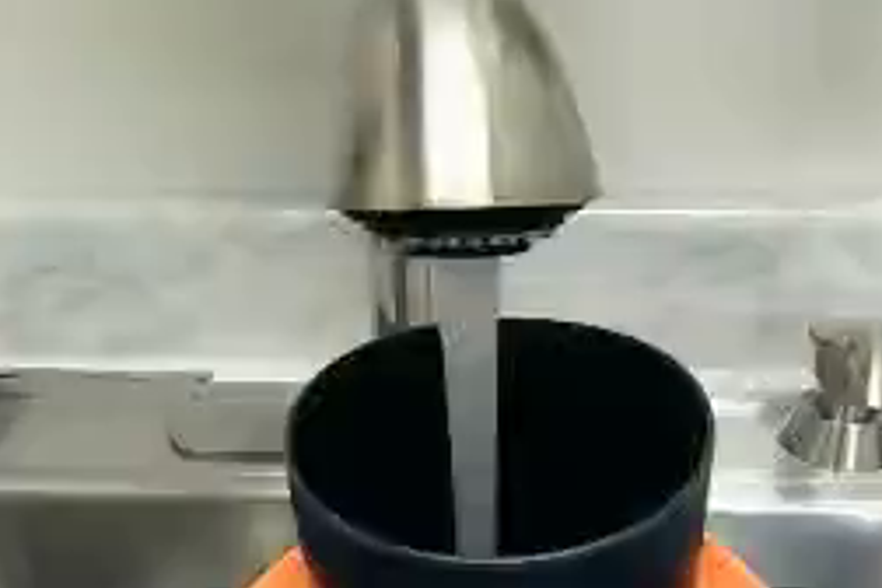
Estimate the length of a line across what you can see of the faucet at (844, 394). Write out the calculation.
Physical size ≈ 6.7 cm
Edges: (837, 470), (851, 321)
Apparent size = √((851 - 837)² + (470 - 321)²) = 150 px
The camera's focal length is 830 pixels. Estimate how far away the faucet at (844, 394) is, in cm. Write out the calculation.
Depth = focal length × physical size / apparent size = 830 × 6.7 / 150 = 37.1 cm
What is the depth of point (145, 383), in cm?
45.8
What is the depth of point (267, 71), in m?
0.436
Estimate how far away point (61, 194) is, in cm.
47.3
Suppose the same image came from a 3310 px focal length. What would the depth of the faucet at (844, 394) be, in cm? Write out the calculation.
Depth = focal length × physical size / apparent size = 3310 × 6.7 / 150 = 147.8 cm
